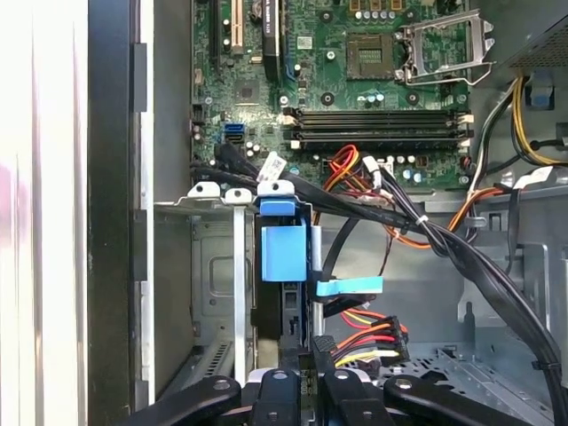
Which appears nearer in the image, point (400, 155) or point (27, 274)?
point (400, 155)

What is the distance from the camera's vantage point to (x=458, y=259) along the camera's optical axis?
0.235 meters

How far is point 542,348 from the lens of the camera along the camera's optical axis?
0.188 meters

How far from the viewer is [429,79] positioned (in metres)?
0.305

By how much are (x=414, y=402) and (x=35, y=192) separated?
0.362 m

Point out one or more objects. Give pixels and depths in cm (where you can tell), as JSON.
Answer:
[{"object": "disk", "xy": [283, 311], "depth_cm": 17.1}, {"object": "cage", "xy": [216, 284], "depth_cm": 31.8}, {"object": "blue-tabbed flat cable", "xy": [351, 286]}, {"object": "black connector", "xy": [307, 378]}]

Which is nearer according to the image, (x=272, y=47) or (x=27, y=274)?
(x=272, y=47)

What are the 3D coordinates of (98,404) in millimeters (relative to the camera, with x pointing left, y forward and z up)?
(78, 149, -80)

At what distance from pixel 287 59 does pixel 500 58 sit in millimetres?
170

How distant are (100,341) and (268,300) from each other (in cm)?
7.5

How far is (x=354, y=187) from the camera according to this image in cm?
26.1

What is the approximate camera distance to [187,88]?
0.982ft

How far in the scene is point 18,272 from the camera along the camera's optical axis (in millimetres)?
327

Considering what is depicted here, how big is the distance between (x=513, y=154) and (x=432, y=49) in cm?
12.0

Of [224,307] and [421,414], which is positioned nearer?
[421,414]

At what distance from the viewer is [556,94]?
318mm

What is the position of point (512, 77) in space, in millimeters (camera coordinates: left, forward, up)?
(-197, 297, 119)

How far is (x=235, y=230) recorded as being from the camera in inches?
6.72
